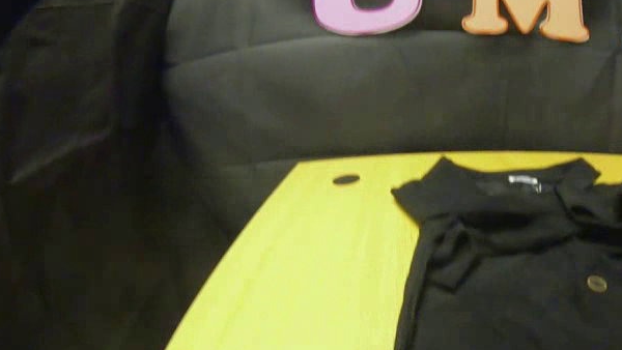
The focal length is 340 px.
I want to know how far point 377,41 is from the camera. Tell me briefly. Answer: 709 mm, roughly.
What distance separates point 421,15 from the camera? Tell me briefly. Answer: 662 mm.
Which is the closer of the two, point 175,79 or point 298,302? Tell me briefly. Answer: point 298,302
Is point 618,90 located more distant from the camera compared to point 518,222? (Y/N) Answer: Y
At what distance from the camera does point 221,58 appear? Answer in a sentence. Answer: The depth is 817 mm.
